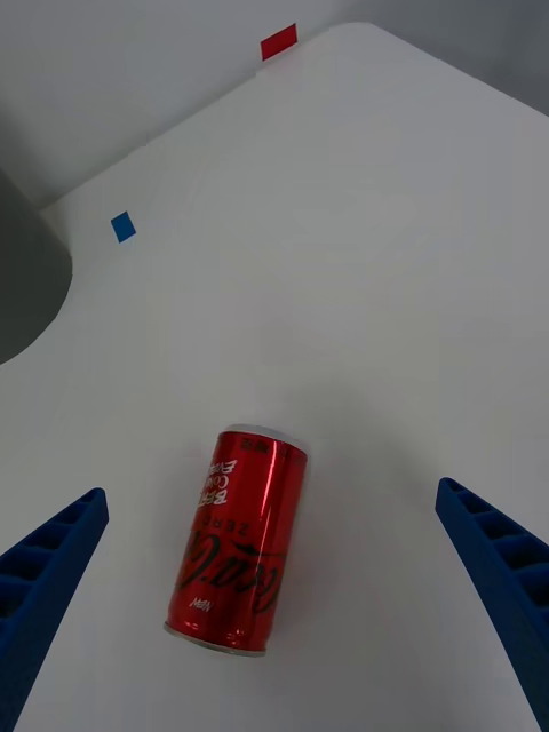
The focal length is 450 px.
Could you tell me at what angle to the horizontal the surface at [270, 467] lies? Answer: About 35°
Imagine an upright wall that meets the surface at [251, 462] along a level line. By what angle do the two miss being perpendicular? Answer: About 14°
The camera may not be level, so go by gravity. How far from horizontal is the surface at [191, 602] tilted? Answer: About 11°
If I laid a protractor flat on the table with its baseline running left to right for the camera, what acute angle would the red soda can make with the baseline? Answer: About 83°
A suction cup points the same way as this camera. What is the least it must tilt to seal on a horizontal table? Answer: About 32°
